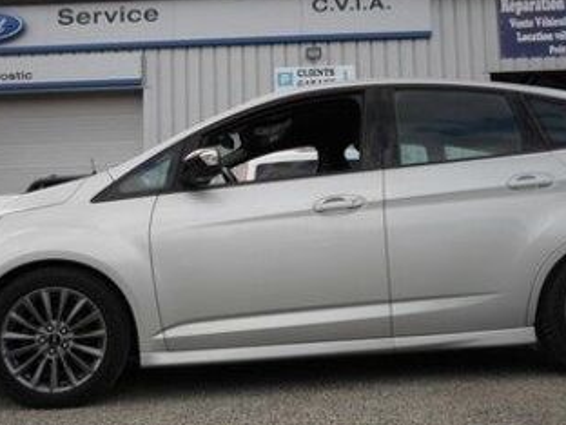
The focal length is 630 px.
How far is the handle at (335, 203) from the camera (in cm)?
296.6
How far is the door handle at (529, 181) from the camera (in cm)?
310.3
